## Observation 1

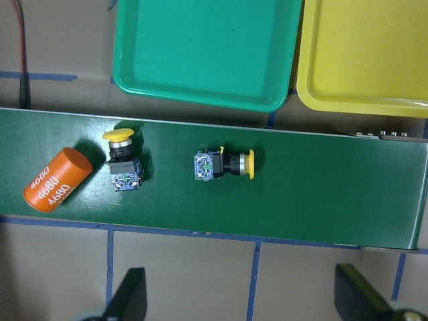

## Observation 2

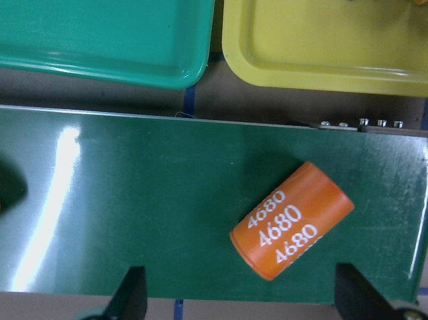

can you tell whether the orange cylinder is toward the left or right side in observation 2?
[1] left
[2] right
[2] right
